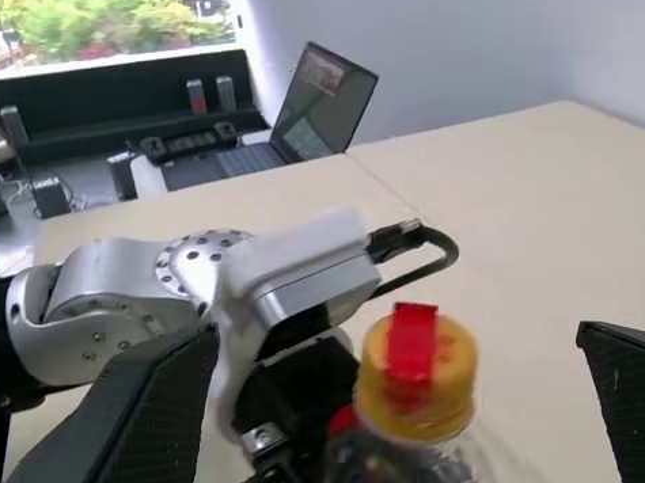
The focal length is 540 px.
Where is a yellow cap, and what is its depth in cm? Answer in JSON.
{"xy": [416, 376], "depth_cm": 11.8}
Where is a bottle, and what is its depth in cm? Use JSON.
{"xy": [395, 437], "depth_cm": 13.1}
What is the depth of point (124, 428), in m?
0.064
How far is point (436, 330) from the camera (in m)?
0.128
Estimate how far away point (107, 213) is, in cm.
66.4
